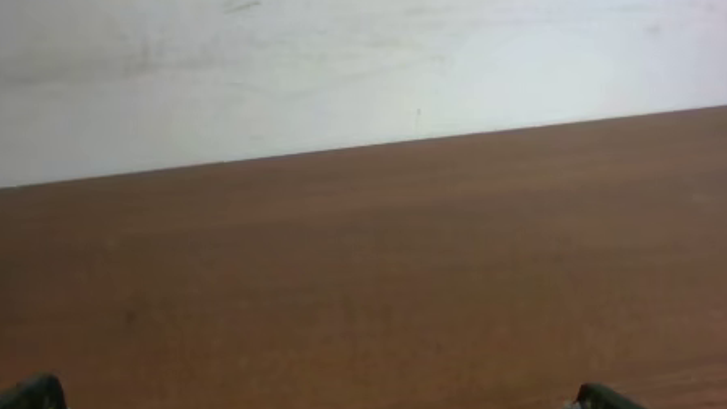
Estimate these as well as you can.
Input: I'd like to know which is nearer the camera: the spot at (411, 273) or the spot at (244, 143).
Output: The spot at (411, 273).
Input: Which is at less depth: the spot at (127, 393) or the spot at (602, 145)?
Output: The spot at (127, 393).
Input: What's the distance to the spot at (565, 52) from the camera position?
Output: 61.0 cm.
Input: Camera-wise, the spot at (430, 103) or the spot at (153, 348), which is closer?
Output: The spot at (153, 348).
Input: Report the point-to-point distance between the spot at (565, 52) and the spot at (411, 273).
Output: 35.6 cm.
